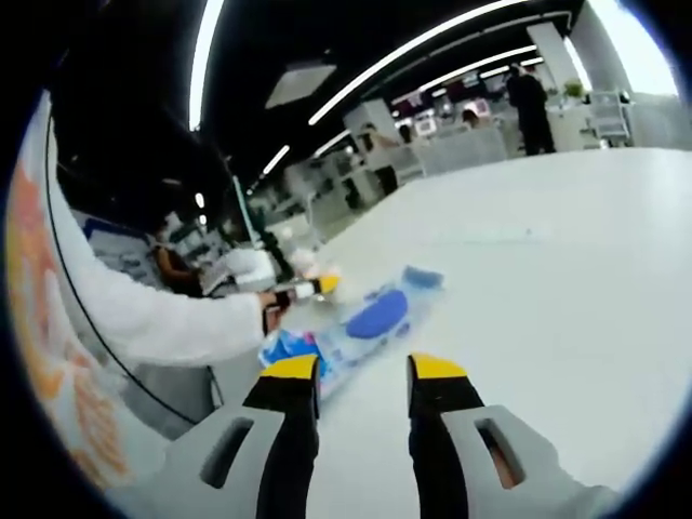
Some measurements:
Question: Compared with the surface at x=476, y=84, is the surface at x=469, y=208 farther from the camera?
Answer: nope

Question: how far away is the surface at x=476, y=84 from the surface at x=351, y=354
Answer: 341.4 centimeters

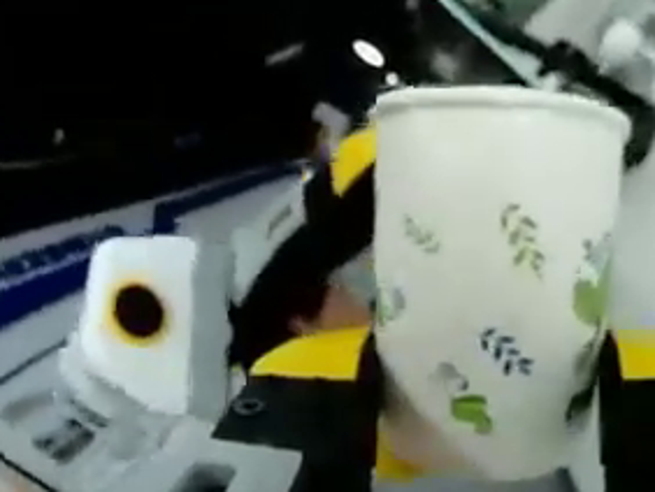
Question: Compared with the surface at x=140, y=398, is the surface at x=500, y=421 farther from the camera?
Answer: nope

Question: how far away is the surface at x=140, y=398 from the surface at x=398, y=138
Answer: 15.5 centimeters

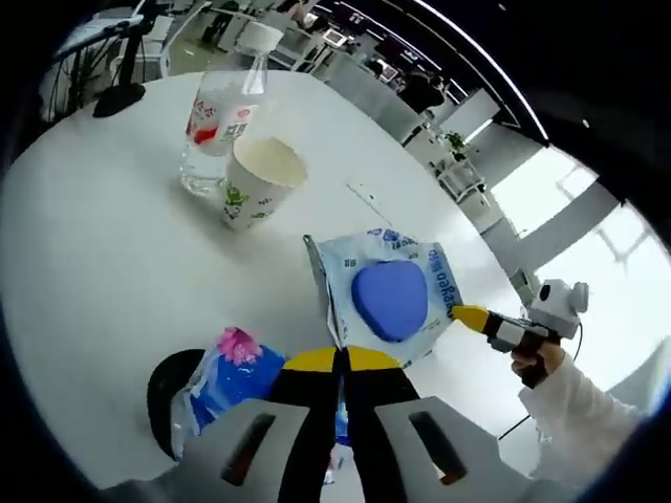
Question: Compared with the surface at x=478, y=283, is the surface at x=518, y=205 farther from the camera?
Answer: yep

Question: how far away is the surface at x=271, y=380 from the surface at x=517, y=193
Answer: 414.6 centimeters

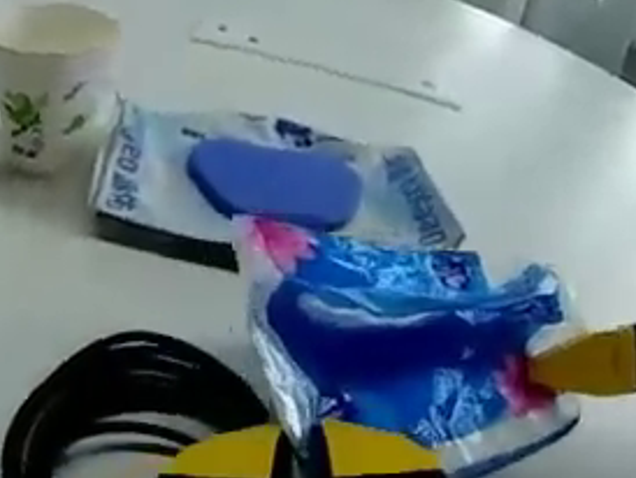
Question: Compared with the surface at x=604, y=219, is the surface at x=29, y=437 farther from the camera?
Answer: nope

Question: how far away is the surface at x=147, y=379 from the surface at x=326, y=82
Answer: 33.3 centimeters

